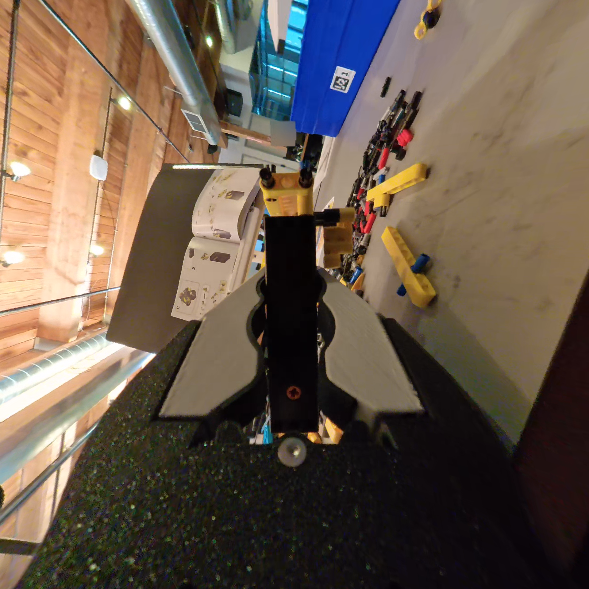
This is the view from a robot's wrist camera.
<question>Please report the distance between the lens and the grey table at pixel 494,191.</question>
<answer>approx. 9 cm</answer>
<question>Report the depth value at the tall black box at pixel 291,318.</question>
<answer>approx. 12 cm</answer>
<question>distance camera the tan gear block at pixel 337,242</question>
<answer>approx. 14 cm</answer>
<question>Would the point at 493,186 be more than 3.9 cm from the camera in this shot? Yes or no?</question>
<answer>yes</answer>
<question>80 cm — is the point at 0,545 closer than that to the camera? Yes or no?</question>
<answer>no</answer>
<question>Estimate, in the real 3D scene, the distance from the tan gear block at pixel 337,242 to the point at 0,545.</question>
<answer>approx. 204 cm</answer>
